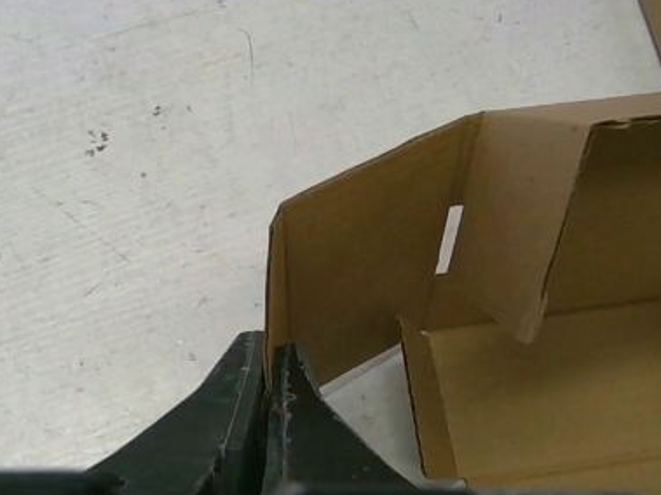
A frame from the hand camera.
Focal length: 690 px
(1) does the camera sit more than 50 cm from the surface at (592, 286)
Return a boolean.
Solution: False
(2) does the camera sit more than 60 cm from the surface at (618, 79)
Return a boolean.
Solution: False
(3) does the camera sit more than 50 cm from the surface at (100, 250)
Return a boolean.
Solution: False
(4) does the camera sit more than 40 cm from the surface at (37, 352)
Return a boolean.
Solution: False
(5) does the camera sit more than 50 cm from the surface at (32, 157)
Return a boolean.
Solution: False
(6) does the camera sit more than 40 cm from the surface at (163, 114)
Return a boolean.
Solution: False
